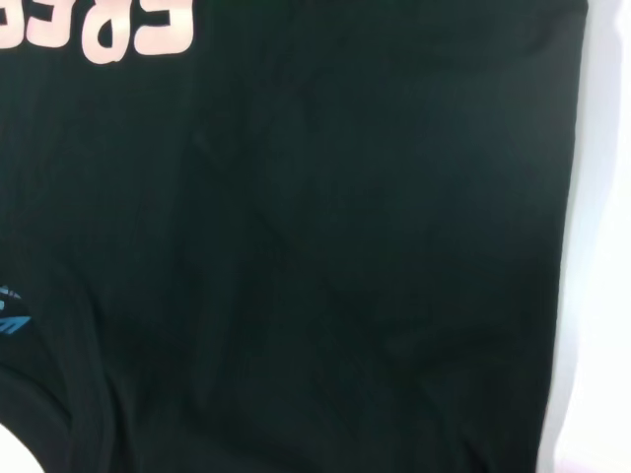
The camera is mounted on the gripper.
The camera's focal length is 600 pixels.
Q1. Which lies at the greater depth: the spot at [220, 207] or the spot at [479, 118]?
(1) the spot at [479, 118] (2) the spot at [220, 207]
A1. (2)

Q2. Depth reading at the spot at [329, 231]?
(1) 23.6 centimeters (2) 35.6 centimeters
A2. (1)

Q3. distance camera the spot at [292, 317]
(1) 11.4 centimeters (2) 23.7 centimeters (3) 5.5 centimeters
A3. (2)

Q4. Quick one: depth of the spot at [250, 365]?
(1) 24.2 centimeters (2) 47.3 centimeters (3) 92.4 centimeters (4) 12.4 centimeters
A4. (1)

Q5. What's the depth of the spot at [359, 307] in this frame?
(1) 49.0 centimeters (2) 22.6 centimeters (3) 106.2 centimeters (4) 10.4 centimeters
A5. (2)

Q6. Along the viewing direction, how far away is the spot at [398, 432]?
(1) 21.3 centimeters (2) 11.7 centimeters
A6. (1)

